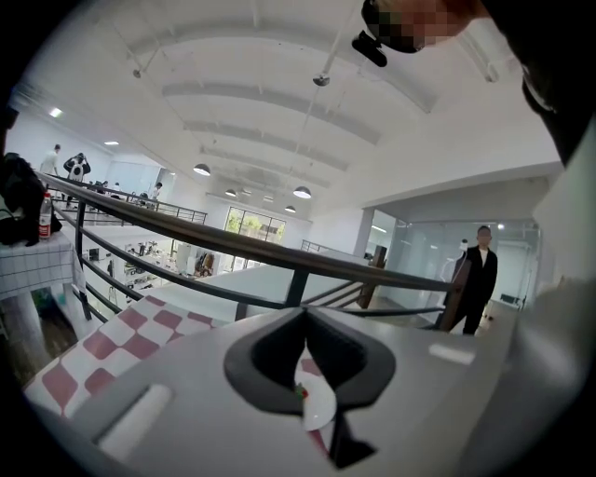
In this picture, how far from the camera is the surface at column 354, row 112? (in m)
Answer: About 2.126 metres
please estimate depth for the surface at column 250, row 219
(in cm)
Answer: About 521.5 centimetres
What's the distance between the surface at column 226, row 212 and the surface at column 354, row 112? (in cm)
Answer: About 513.9 centimetres
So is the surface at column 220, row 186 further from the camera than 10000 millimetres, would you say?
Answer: No
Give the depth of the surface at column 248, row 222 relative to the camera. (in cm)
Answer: About 519.8 centimetres
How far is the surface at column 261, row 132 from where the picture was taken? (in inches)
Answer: About 126.2 inches
